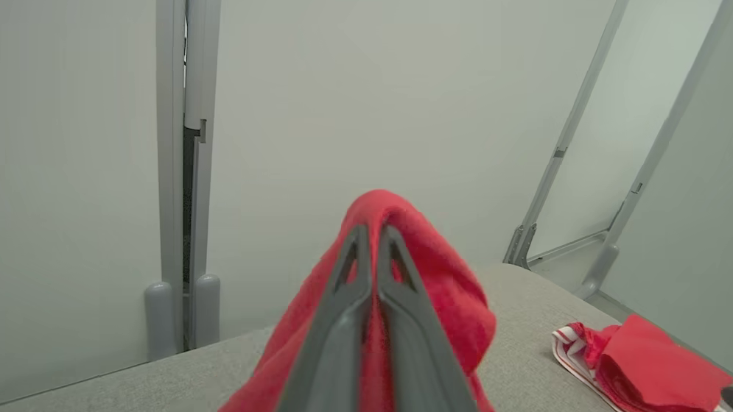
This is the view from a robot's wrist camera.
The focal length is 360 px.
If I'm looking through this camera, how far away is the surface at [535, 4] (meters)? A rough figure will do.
Approximately 0.79 metres
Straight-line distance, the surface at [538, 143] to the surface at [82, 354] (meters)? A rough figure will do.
Approximately 1.16 metres
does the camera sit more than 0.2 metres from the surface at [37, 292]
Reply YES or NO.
YES
